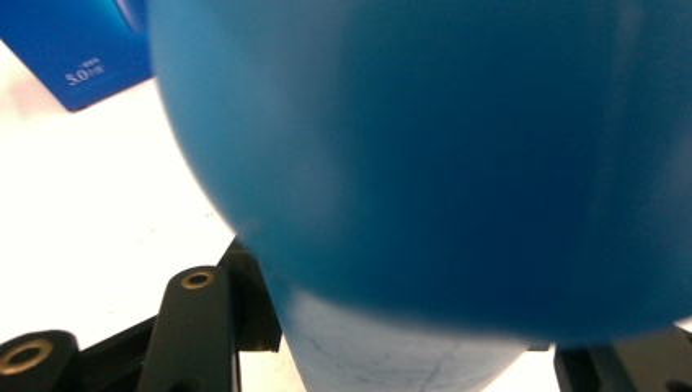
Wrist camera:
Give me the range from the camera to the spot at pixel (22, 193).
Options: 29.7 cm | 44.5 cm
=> 29.7 cm
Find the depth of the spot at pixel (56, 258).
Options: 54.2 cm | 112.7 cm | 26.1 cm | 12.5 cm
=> 26.1 cm
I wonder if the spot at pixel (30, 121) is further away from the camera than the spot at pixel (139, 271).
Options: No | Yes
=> Yes
